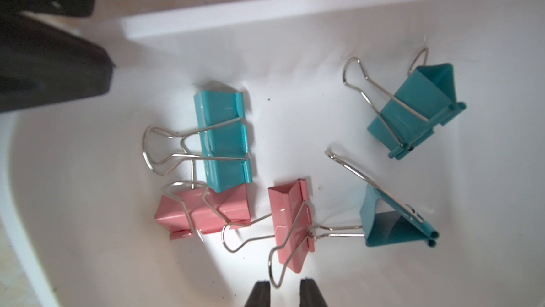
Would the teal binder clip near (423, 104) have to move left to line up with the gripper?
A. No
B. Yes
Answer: B.
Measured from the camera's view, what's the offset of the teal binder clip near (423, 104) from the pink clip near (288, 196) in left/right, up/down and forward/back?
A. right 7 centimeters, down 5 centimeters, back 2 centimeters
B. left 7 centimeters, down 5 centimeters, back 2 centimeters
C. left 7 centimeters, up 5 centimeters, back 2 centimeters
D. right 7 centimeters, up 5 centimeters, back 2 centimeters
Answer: D.
